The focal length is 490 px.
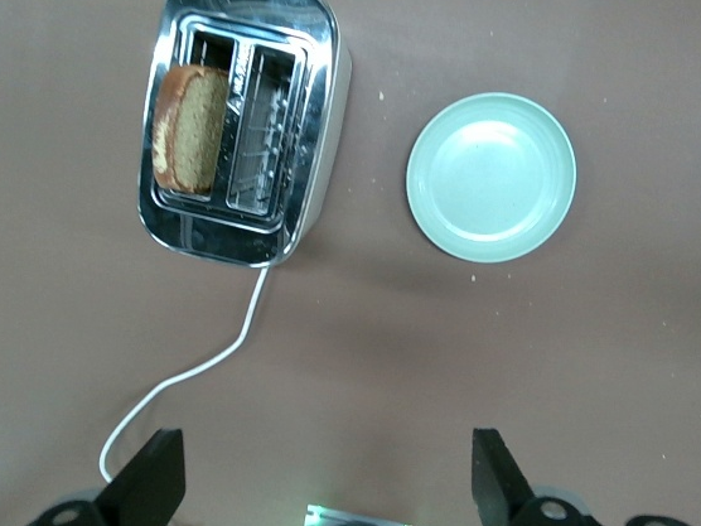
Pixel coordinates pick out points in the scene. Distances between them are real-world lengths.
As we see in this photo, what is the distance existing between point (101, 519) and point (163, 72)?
38.4 cm

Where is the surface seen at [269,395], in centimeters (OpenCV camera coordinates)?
(-11.3, 18.4, 68.5)

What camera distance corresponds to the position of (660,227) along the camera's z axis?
59.7cm

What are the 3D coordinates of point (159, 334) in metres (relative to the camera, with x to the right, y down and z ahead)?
(-0.260, 0.098, 0.671)

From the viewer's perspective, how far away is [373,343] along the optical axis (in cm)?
65.6

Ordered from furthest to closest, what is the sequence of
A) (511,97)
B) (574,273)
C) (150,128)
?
(574,273)
(511,97)
(150,128)

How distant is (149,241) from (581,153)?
554 millimetres

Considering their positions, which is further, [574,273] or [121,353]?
[121,353]

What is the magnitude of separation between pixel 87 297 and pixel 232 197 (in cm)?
35.2

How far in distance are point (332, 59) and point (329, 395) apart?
44.8cm

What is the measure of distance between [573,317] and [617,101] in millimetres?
272

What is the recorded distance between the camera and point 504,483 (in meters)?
0.12

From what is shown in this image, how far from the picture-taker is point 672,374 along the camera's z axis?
0.64 m

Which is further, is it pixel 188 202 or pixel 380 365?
pixel 380 365

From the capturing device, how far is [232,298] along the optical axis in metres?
0.65

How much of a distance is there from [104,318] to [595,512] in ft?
2.46

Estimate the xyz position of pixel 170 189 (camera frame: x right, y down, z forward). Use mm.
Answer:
(-156, -64, 426)

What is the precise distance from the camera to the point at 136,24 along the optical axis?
0.57 metres

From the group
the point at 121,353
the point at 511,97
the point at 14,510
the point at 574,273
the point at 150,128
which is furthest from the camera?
the point at 14,510

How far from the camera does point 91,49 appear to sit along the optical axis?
1.908 feet

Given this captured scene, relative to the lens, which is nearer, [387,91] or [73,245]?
[387,91]

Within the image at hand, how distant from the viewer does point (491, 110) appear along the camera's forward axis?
0.56 metres

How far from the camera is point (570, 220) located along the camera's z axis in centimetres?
60.0
